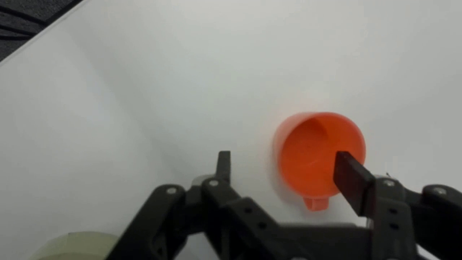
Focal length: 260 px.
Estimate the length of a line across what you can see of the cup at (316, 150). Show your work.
Physical span ≈ 6.4 cm
Edges: (287, 186), (345, 116)
Span in the image = √((345 - 287)² + (186 - 116)²) = 91 px
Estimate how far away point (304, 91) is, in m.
0.203
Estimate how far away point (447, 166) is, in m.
0.234
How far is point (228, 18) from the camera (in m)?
0.185
